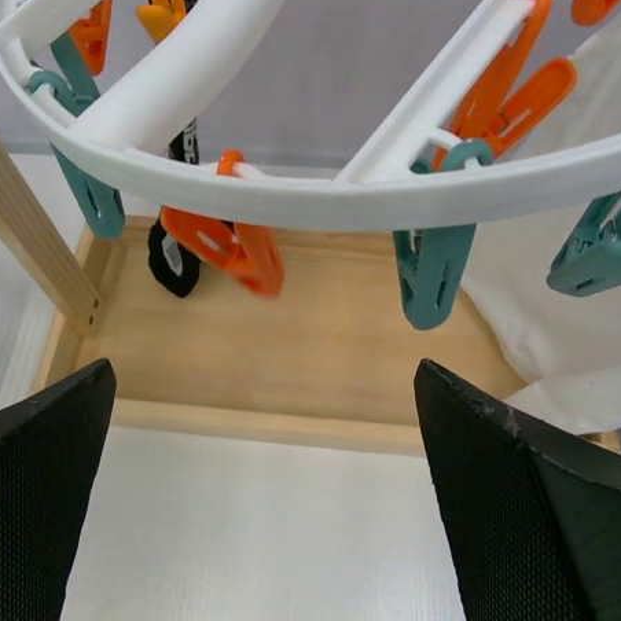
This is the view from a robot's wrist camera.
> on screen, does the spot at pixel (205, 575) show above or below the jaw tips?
In the frame, the spot at pixel (205, 575) is below the jaw tips.
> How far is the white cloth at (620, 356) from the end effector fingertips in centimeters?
Distance from the fingertips to the white cloth: 37.1 centimeters.
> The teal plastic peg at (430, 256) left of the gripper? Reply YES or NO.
NO
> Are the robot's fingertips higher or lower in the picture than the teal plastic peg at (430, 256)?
The robot's fingertips are lower in the picture.
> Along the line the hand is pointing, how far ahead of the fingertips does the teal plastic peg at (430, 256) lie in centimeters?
The approach-axis offset between the TCP and the teal plastic peg at (430, 256) is 2.9 centimeters.
